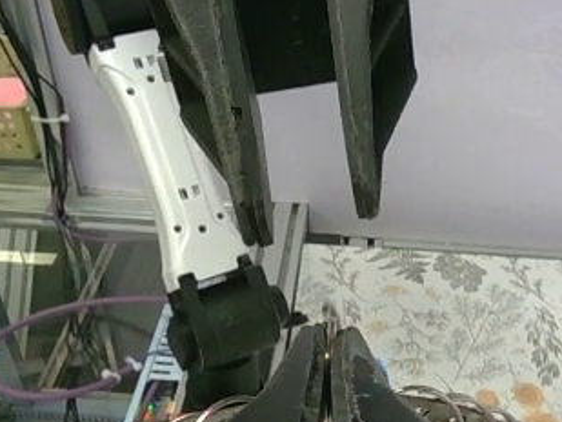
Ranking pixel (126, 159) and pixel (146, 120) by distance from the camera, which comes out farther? pixel (126, 159)
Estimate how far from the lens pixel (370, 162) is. 16.9 cm
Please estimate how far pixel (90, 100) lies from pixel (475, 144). 44.1 cm
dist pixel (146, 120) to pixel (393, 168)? 37.8 cm
